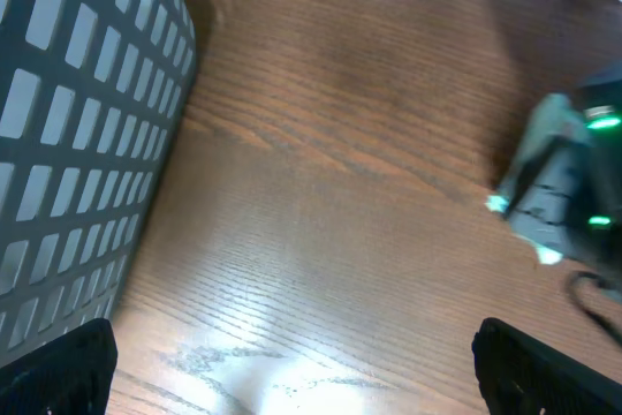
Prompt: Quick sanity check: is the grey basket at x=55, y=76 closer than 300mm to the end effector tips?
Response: Yes

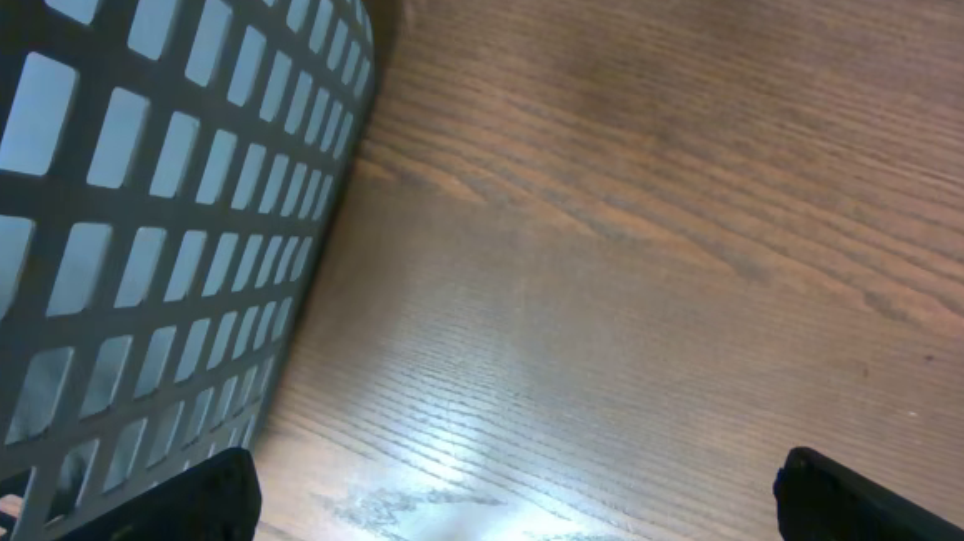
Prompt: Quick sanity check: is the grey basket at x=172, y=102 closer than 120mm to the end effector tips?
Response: No

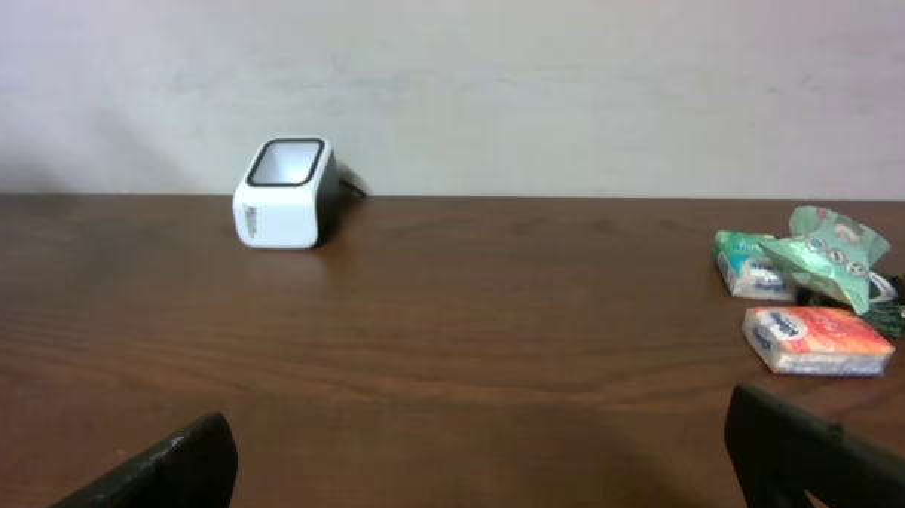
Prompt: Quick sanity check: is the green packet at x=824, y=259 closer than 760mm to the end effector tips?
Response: Yes

